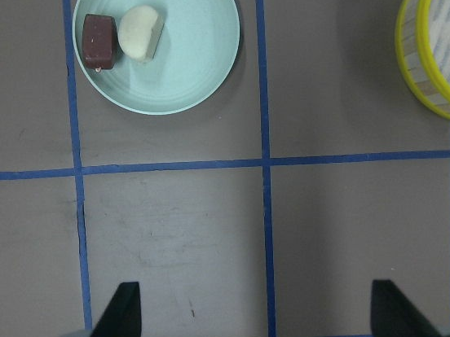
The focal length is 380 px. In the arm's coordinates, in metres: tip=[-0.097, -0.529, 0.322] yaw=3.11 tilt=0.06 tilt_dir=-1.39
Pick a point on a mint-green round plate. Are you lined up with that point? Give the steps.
Mint-green round plate: pixel (191, 63)
Where the gripper would land: (236, 186)
Error right in the picture ≈ -0.056 m
Error up in the picture ≈ 0.154 m
Picture right, in the arm's axes = (cos(yaw), sin(yaw)) = (cos(3.11), sin(3.11)) = (-1.000, 0.032)
Picture up, in the arm's axes = (-sin(yaw), cos(yaw)) = (-0.032, -1.000)
Move = error right × picture right + error up × picture up = -0.056 × (-1.000, 0.032) + 0.154 × (-0.032, -1.000) = (0.051, -0.156) m
New position = tip + move = (-0.097, -0.529) + (0.051, -0.156) = (-0.046, -0.685) m
Length of the move = √(0.051² + (-0.156)²) = 0.164 m
Lined up (within 0.02 m)? 0.164 ≥ 0.02, so no
